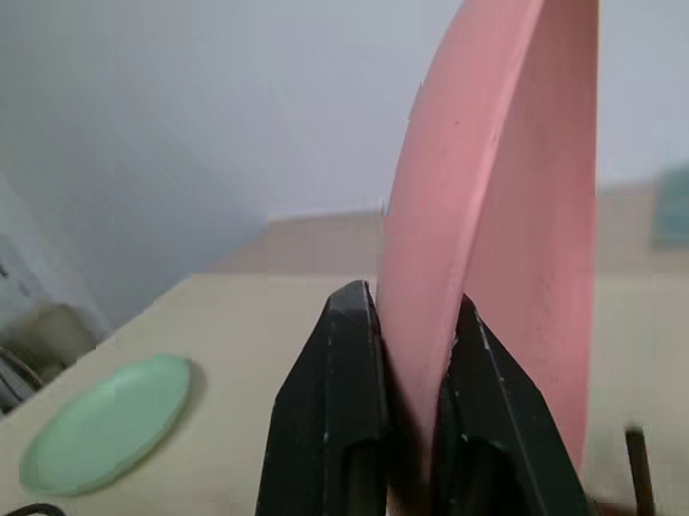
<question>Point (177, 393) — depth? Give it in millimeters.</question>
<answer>524 mm</answer>
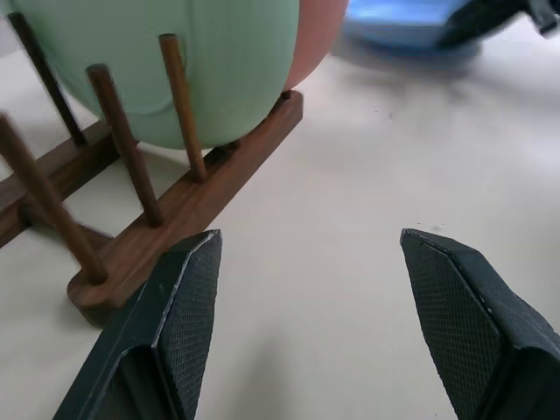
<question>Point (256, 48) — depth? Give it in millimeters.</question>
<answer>145 mm</answer>
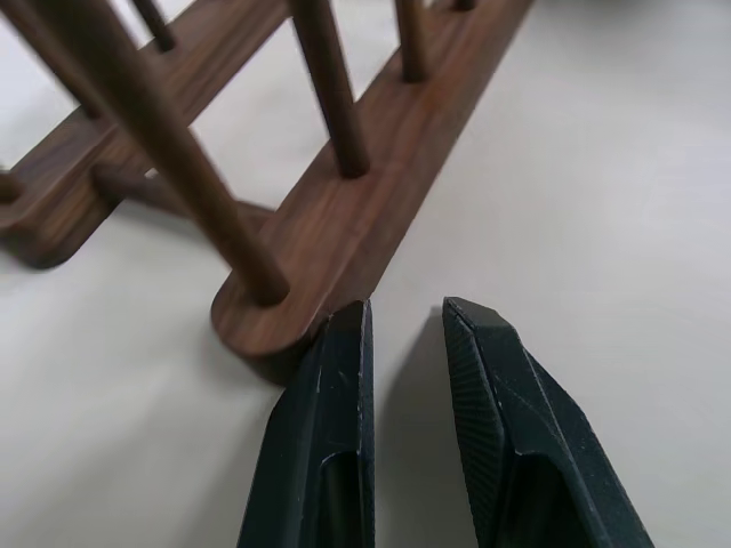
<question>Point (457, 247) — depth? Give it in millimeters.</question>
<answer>118 mm</answer>
